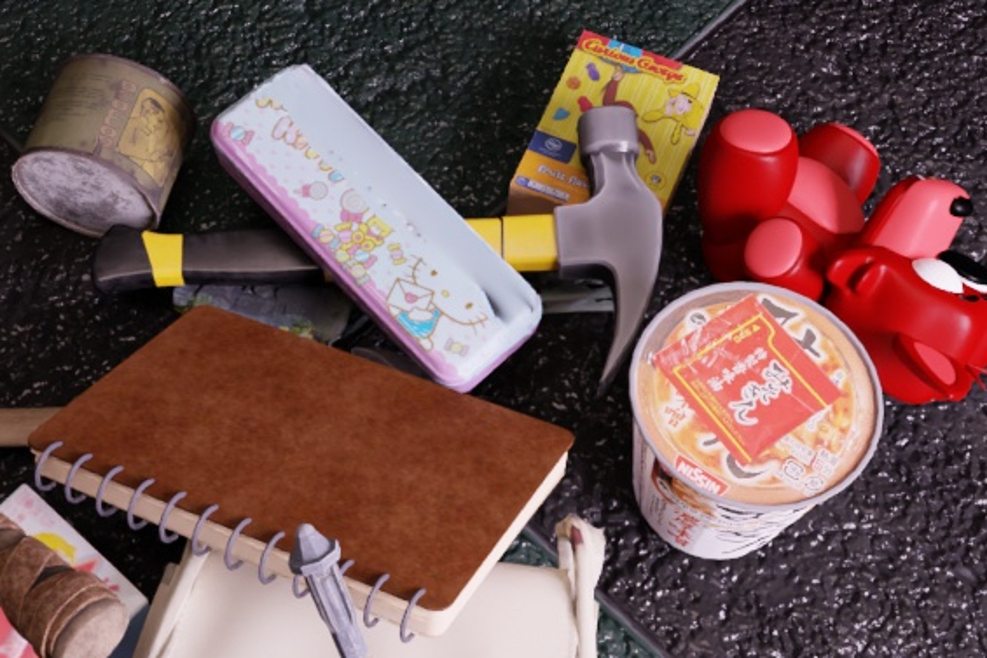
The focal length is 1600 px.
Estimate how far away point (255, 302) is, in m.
0.913
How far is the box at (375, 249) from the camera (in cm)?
88.0
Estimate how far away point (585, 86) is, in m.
0.958
